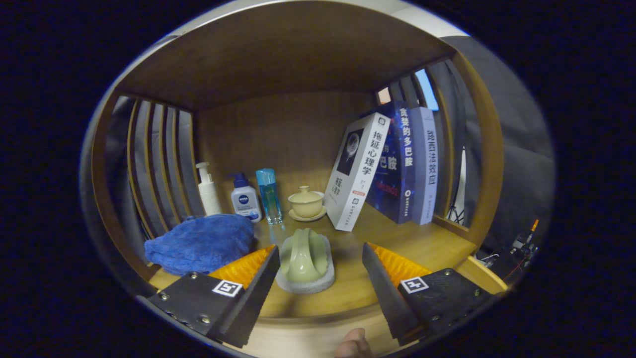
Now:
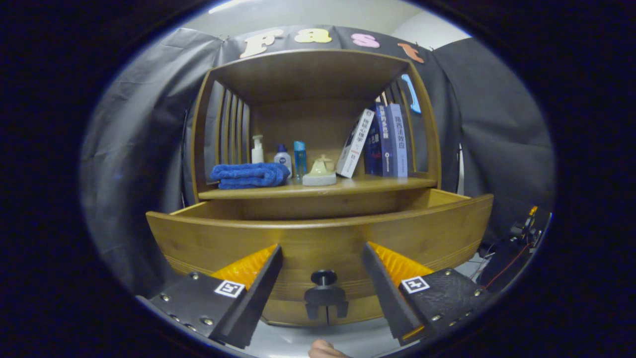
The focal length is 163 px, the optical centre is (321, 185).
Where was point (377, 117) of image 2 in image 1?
[397, 129]
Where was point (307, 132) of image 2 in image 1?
[276, 146]
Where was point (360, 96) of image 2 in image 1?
[361, 88]
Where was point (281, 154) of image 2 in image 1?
[240, 190]
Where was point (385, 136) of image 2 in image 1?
[408, 163]
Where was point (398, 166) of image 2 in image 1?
[423, 211]
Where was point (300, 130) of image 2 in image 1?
[266, 142]
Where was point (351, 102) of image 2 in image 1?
[344, 95]
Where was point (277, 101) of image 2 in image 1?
[229, 100]
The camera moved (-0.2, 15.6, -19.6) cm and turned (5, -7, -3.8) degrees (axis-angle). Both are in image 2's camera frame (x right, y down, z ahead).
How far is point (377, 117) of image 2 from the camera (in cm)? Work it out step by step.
Match in image 1: (397, 129)
Lens distortion: too large to triangulate
Depth ≈ 43.5 cm
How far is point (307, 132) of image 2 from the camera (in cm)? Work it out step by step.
Match in image 1: (276, 146)
Lens distortion: too large to triangulate
Depth ≈ 61.1 cm
